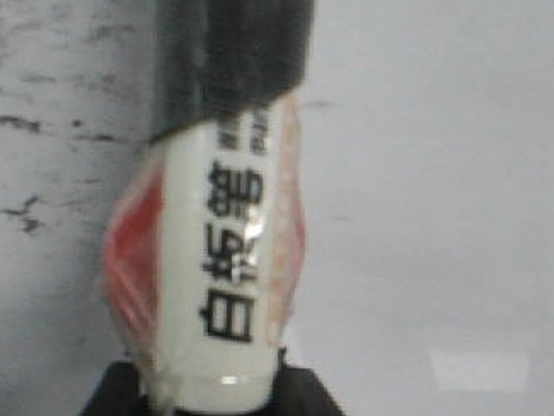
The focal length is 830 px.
nearest to cam (point <473, 225>|point <125, 256>) = Point <125, 256>
est. distance point <403, 38> to point <464, 345> = 6 centimetres
depth order point <403, 38> vs point <213, 275> - farther = Point <403, 38>
distance camera to point <464, 345> = 16 centimetres
point <164, 232> range from camera = 10 centimetres
measured depth of point <379, 355> = 16 centimetres
